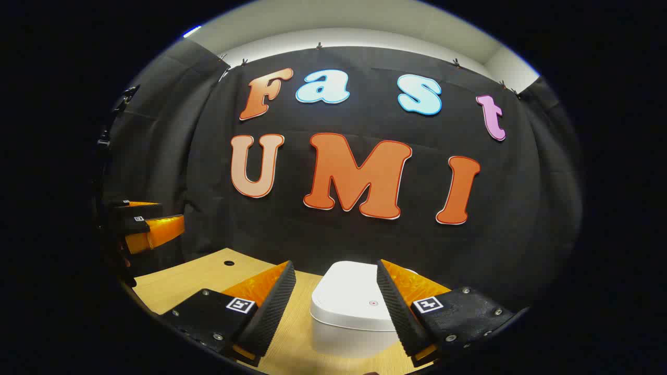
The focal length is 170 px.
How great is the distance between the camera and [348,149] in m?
0.534

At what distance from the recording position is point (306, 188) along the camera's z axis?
1.936 feet

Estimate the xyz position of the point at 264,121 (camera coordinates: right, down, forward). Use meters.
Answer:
(-0.295, -0.336, 0.591)

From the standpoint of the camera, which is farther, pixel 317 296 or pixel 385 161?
pixel 385 161

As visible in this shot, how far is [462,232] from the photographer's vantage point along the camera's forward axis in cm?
51.3

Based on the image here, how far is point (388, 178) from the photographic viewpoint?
1.715 ft

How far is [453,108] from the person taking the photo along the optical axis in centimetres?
44.0

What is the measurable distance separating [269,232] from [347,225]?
1.160 ft

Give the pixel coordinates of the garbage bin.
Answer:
(354, 307)

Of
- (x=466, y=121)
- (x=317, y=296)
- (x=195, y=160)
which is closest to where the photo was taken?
(x=317, y=296)

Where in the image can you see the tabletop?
(183, 280)

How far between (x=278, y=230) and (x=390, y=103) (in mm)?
719

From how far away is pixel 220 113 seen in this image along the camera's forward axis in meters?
0.610

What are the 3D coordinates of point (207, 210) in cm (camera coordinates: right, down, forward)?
(-65.5, 10.2, 66.5)

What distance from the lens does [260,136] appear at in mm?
599

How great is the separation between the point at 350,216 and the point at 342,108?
44.2 cm

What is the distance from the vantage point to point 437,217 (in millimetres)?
524

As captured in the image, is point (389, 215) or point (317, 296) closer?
point (317, 296)

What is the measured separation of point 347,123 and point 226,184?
62.9 cm
